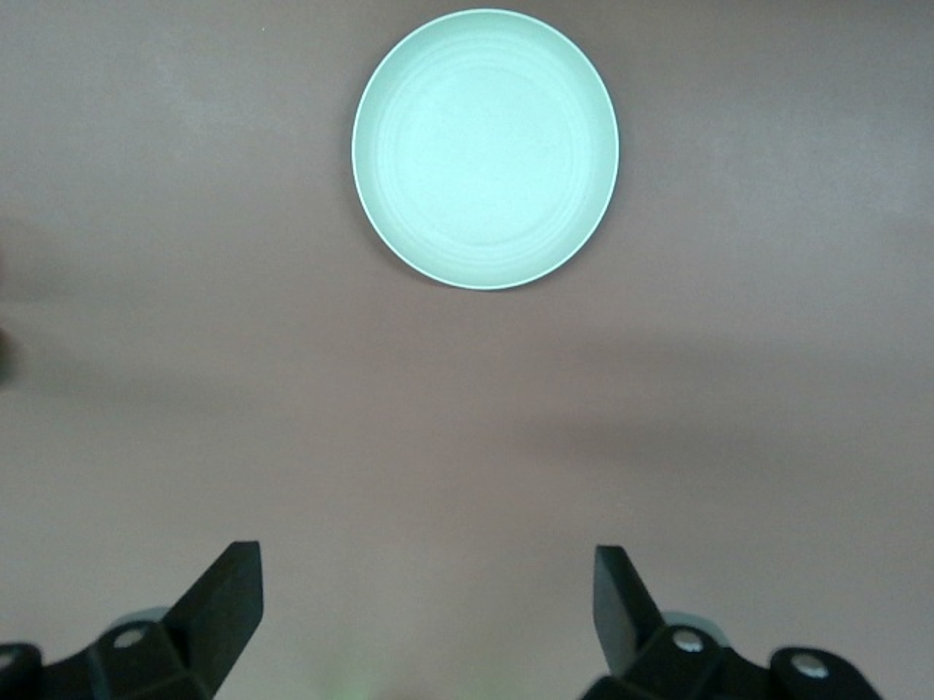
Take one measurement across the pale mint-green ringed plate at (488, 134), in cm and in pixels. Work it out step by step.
Real size ≈ 22.3 cm
Edges: (354, 141), (617, 157)
Apparent size = √((617 − 354)² + (157 − 141)²) = 263 px
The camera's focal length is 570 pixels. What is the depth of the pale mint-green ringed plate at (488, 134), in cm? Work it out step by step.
Distance = focal length × real size / apparent size = 570 × 22.3 / 263 = 48.3 cm
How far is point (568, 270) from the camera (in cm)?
52.2
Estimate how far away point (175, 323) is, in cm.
53.0
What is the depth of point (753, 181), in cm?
50.4
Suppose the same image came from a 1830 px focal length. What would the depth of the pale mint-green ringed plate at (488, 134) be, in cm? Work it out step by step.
Distance = focal length × real size / apparent size = 1830 × 22.3 / 263 = 155.2 cm
